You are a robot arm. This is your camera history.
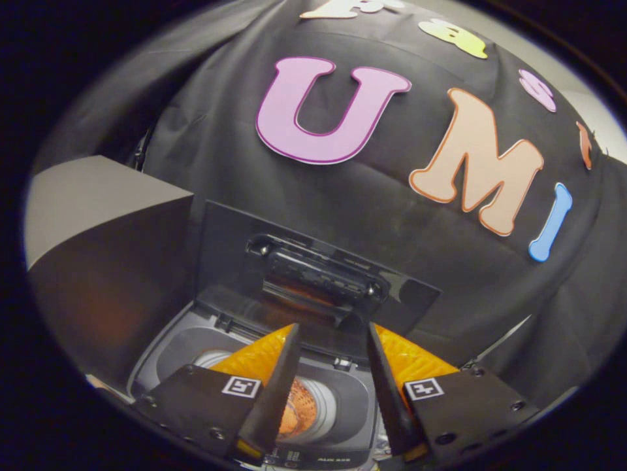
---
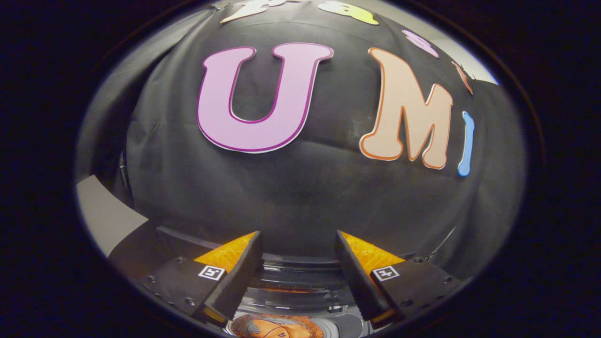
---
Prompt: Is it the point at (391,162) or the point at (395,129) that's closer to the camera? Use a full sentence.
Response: Out of the point at (391,162) and the point at (395,129), closest to the camera is the point at (395,129).

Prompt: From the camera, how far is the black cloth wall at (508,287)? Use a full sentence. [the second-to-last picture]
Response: The estimated depth of the black cloth wall at (508,287) from the camera is 40.0 cm.

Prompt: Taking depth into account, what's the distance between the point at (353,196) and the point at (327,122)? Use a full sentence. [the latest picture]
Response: From the point at (353,196) to the point at (327,122) it is 18.4 cm.

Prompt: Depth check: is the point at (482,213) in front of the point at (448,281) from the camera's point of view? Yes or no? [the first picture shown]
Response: yes

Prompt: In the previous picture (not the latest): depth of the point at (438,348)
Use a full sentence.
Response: From the look of it, the point at (438,348) is 52.3 cm from the camera.

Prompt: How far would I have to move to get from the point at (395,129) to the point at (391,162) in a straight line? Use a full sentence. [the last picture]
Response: A straight line from the point at (395,129) to the point at (391,162) would be 8.0 cm long.

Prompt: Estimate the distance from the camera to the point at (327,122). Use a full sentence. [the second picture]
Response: The point at (327,122) has a depth from the camera of 26.3 cm.

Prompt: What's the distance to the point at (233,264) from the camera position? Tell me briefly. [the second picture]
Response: The depth of the point at (233,264) is 7.9 cm.

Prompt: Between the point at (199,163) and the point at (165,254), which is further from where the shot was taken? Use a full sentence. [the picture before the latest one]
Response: When the point at (165,254) and the point at (199,163) are compared by camera distance, the farther is the point at (199,163).

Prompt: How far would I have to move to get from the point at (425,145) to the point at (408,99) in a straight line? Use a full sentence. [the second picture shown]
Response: The distance of the point at (425,145) from the point at (408,99) is about 12.8 cm.

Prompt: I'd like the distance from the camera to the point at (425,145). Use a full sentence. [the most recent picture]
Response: The point at (425,145) lies at roughly 26.5 cm from the camera.

